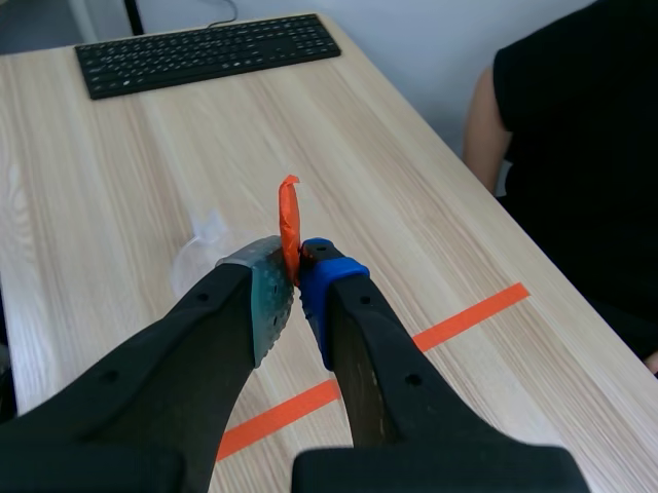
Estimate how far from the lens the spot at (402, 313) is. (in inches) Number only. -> 17.9
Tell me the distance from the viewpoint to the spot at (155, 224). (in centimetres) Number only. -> 47.9
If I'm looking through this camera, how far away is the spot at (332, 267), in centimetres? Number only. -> 10.4
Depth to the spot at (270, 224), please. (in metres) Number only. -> 0.499
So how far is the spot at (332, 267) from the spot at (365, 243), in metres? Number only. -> 0.399
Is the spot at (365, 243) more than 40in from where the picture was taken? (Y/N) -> N
